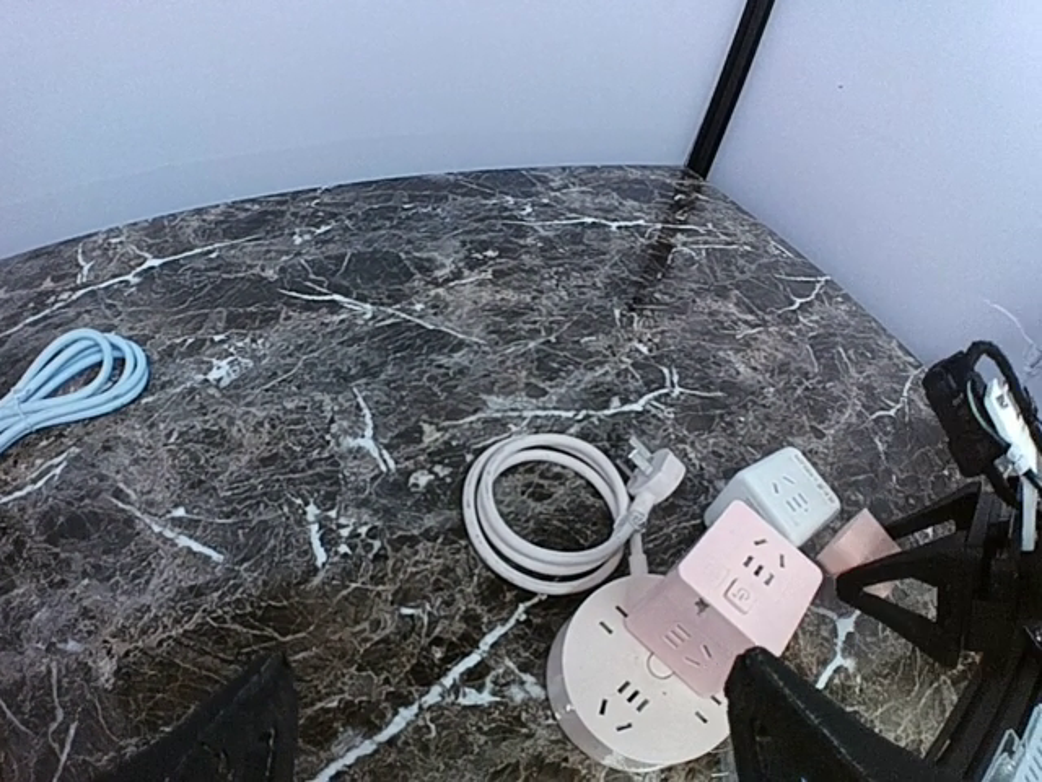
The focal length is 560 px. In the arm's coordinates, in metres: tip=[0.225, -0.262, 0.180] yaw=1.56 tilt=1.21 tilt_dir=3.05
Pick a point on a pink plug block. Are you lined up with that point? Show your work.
Pink plug block: at (739, 593)
Where the gripper would land, going straight down: (439, 777)
Error right in the picture ≈ 0.110 m
Error up in the picture ≈ 0.061 m
Picture right, in the arm's axes = (cos(yaw), sin(yaw)) = (cos(1.56), sin(1.56)) = (0.011, 1.000)
Picture up, in the arm's axes = (-sin(yaw), cos(yaw)) = (-1.000, 0.011)
Move = error right × picture right + error up × picture up = 0.110 × (0.011, 1.000) + 0.061 × (-1.000, 0.011) = (-0.060, 0.111) m
New position = tip + move = (0.225, -0.262) + (-0.060, 0.111) = (0.165, -0.151) m
Length of the move = √((-0.060)² + 0.111²) = 0.126 m
Lined up (within 0.02 m)? 0.126 ≥ 0.02, so no
